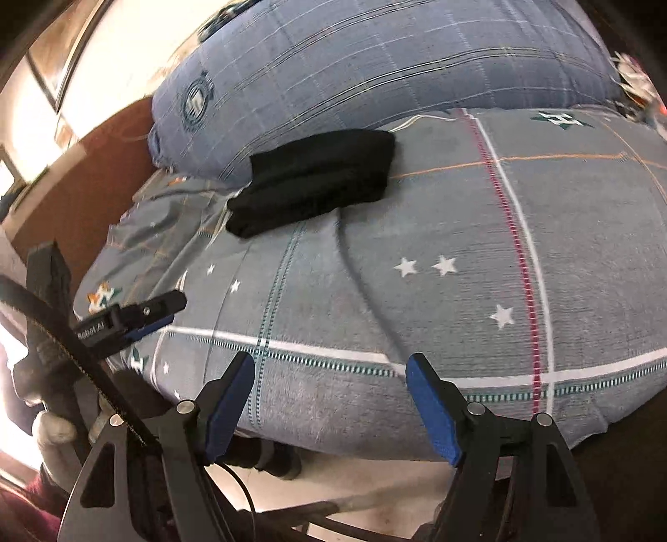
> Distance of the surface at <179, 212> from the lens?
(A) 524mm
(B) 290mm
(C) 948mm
A
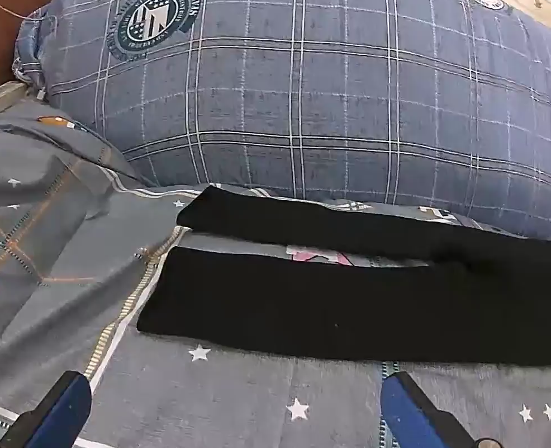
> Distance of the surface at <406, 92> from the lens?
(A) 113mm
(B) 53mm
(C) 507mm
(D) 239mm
C
